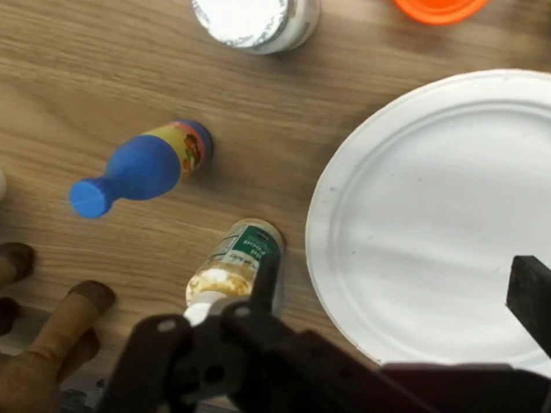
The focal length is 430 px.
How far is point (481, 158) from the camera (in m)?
0.25
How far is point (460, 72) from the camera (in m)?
0.24
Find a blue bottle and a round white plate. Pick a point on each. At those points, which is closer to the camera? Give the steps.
Blue bottle: at (169, 151), depth ≈ 22.5 cm
Round white plate: at (504, 166), depth ≈ 25.6 cm
Compare the depths: 22.5 < 25.6
Answer: blue bottle
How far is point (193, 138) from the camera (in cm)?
25.3
